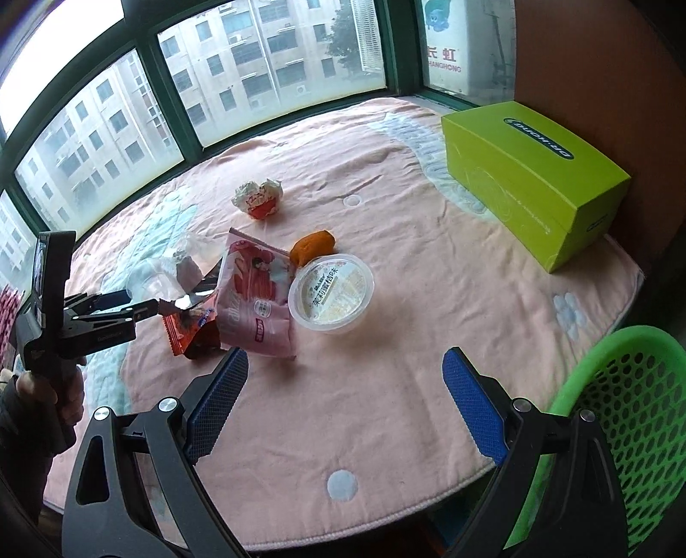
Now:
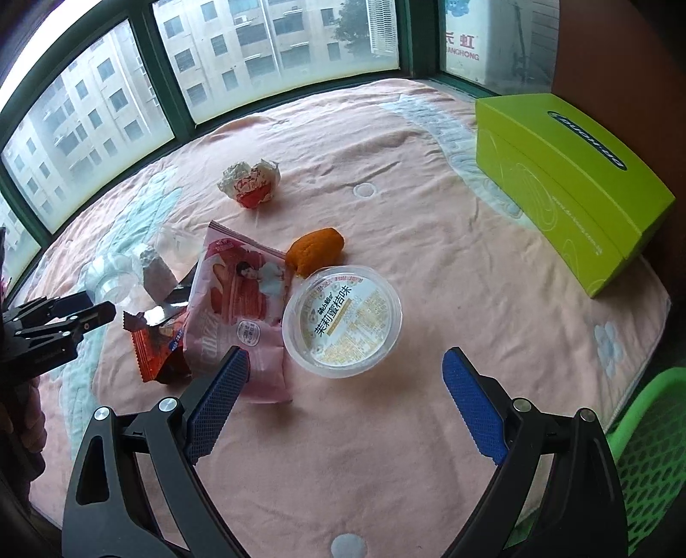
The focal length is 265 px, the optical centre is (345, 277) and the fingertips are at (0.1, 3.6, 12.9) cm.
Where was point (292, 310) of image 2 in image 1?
[295, 287]
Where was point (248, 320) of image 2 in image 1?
[262, 300]
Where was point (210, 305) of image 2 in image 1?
[234, 286]
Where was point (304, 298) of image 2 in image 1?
[304, 280]
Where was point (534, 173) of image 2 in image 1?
[490, 174]
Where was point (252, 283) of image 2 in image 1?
[264, 274]
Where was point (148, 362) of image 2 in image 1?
[178, 340]
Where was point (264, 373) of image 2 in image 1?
[274, 336]
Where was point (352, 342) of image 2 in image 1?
[339, 306]
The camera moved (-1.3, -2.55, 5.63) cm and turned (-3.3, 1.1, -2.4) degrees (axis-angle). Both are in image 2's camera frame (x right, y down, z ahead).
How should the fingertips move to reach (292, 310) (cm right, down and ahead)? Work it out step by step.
Same point in image 1: (295, 287)
Lens distortion: small
Corrected for the turn = (295, 287) rotated by (3.3, -1.1, 2.4) degrees = (290, 270)
Parallax in y = 270 - 310 = -40 px
Pixels from centre = 270 - 277 = -7 px
Depth = (focal length * move down - pixels from centre * move ahead) / parallax = (265 * (-2.55) - (-7) * 5.63) / (-40) = (-675.75 - (-39.41)) / (-40) = -636.34 / (-40) = 15.9 cm
Right of the camera = (x - centre x) * depth / focal length = (292 - 345) * 15.9 / 265 = -3.2 cm
Down from the camera = (y - centre y) * depth / focal length = (310 - 277) * 15.9 / 265 = 2.0 cm
From the fingertips = (right, down, depth) - fingertips = (-3.2, 2.0, 15.9) - (0.1, 3.6, 12.9) = (-3.3, -1.6, 3.0) cm
Between the fingers? no
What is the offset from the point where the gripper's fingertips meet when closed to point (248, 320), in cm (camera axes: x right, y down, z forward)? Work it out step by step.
Same point in image 1: (262, 300)
Lens distortion: small
Corrected for the turn = (262, 300) rotated by (3.3, -1.1, 2.4) degrees = (256, 281)
Parallax in y = 281 - 320 = -39 px
Pixels from centre = 281 - 277 = 4 px
Depth = (focal length * move down - pixels from centre * move ahead) / parallax = (265 * (-2.55) - 4 * 5.63) / (-39) = (-675.75 - 22.52) / (-39) = -698.27 / (-39) = 17.9 cm
Right of the camera ≈ -6.9 cm
Down from the camera ≈ 3.1 cm
From the fingertips = (right, down, depth) - fingertips = (-6.9, 3.1, 17.9) - (0.1, 3.6, 12.9) = (-7.0, -0.5, 5.0) cm
Between the fingers? no
